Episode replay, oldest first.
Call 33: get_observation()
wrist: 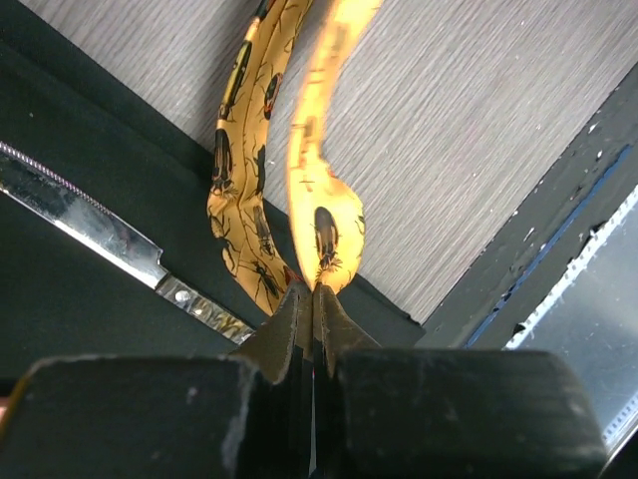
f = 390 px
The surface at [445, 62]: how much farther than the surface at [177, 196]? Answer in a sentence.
Depth-wise, the surface at [445, 62] exceeds the surface at [177, 196] by 4.8 centimetres.

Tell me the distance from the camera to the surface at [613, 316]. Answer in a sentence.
The surface at [613, 316] appears at a camera distance of 43.1 centimetres.

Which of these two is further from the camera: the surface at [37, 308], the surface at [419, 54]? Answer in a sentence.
Of the surface at [37, 308] and the surface at [419, 54], the one with the larger depth is the surface at [419, 54].

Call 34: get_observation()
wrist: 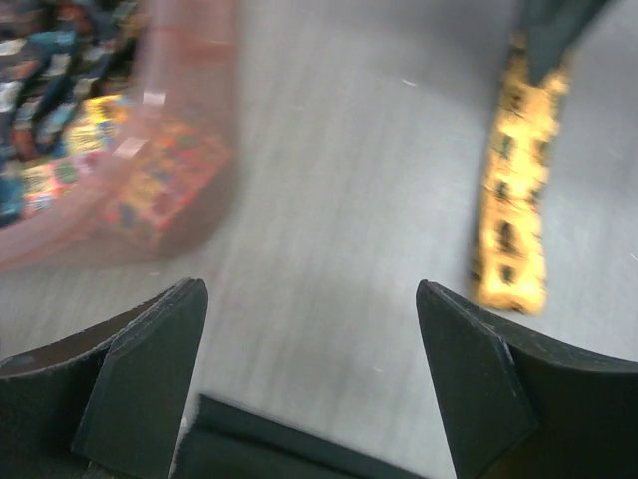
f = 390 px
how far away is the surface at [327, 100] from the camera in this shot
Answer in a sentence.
The estimated depth of the surface at [327, 100] from the camera is 31.6 centimetres.

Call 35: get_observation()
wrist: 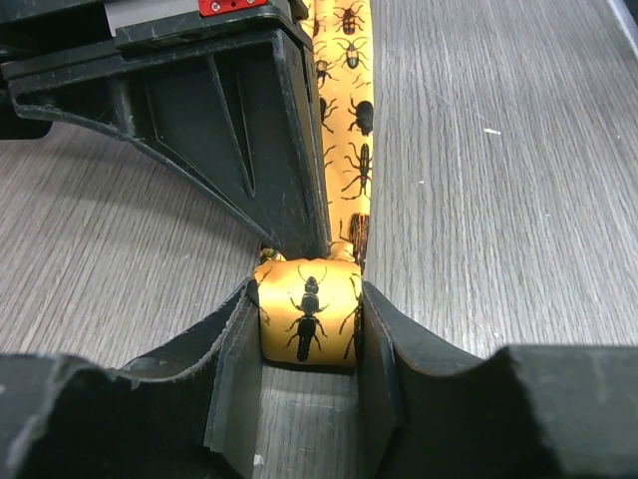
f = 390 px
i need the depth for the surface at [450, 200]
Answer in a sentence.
Seen from the camera, the surface at [450, 200] lies at a depth of 17.9 centimetres.

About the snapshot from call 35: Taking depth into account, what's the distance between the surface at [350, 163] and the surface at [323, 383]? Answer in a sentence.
The Euclidean distance from the surface at [350, 163] to the surface at [323, 383] measures 9.1 centimetres.

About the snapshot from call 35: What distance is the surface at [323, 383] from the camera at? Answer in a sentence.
The distance from the camera to the surface at [323, 383] is 13.7 centimetres.

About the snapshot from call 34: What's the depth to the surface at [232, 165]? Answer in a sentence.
Relative to the camera, the surface at [232, 165] sits at a depth of 30.1 centimetres.

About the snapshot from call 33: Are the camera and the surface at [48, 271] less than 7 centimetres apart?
no

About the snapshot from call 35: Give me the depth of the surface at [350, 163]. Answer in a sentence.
The depth at the surface at [350, 163] is 17.1 centimetres.

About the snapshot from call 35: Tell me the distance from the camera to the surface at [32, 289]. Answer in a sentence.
The camera is separated from the surface at [32, 289] by 15.6 centimetres.

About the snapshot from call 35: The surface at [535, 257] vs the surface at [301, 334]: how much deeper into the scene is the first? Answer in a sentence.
With the surface at [301, 334] set to zero depth, the surface at [535, 257] sits at 4.2 centimetres.

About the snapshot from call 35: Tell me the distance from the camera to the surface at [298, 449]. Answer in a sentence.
The surface at [298, 449] is at a depth of 12.5 centimetres.

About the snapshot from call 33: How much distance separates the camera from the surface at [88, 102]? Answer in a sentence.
The surface at [88, 102] lies at roughly 14.7 centimetres from the camera.

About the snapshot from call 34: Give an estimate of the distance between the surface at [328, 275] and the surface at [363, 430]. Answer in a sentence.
The actual distance between the surface at [328, 275] and the surface at [363, 430] is close to 10.8 centimetres.

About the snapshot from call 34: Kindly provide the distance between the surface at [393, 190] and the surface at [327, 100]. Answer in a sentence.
The 3D distance between the surface at [393, 190] and the surface at [327, 100] comes to 9.3 centimetres.

